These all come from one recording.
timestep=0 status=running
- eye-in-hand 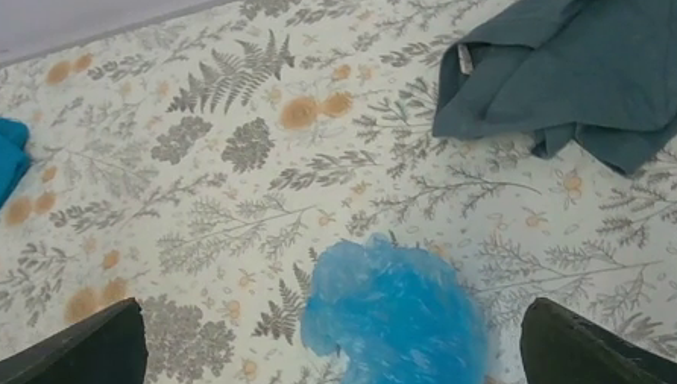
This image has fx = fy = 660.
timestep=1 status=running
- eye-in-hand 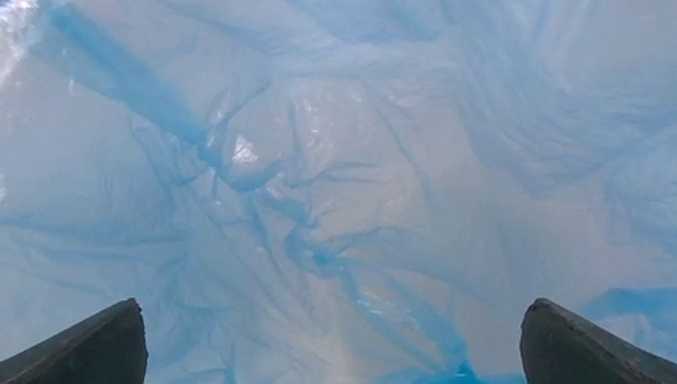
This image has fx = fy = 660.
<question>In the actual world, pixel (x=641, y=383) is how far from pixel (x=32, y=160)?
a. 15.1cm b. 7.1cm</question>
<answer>a.</answer>
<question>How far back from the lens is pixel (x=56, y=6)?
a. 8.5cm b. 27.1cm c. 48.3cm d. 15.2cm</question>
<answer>d.</answer>
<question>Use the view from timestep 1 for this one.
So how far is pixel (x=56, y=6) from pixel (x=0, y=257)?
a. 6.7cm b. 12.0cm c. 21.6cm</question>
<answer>a.</answer>
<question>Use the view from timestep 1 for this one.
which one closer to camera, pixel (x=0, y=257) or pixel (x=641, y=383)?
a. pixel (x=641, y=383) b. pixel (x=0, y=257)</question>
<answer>a.</answer>
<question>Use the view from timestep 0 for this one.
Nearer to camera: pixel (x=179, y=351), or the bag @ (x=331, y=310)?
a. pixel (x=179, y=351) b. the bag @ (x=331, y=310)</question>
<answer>b.</answer>
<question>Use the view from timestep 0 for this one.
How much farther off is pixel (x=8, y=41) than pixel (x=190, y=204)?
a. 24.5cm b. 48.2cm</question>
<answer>a.</answer>
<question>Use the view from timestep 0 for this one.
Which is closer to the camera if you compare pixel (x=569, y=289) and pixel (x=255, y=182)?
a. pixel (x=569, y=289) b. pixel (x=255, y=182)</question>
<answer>a.</answer>
